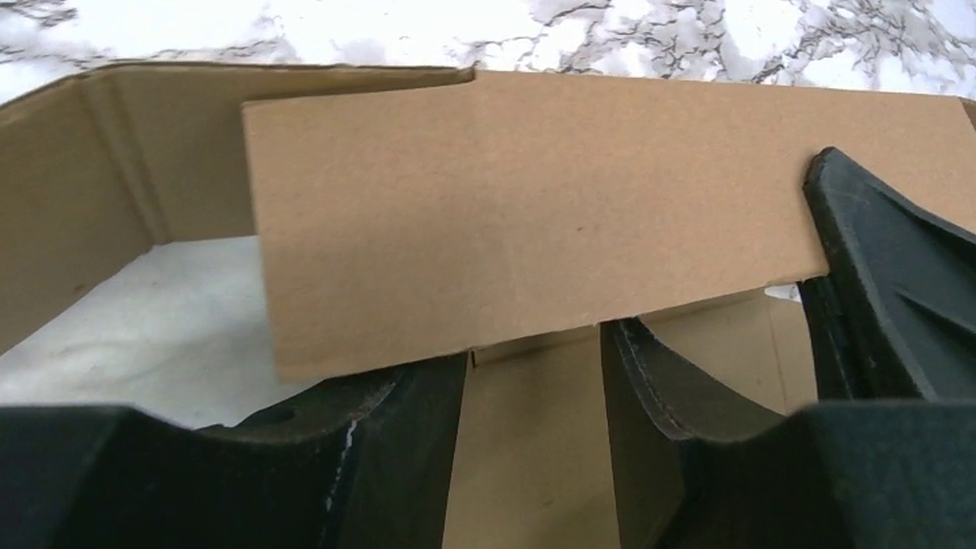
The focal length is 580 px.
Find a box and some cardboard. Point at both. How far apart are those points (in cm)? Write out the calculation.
Box: at (119, 164), depth ≈ 10.2 cm
Cardboard: at (510, 206), depth ≈ 10.4 cm
Gap in the image plane ≈ 7.0 cm
Depth gap = 10.4 − 10.2 = 0.2 cm
Straight-line distance = √(gap in the image plane² + depth gap²) = √(7.0² + 0.2²) = 7.0 cm
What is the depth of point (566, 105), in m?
0.115
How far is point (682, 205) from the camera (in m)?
0.121
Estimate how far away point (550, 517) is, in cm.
19.2
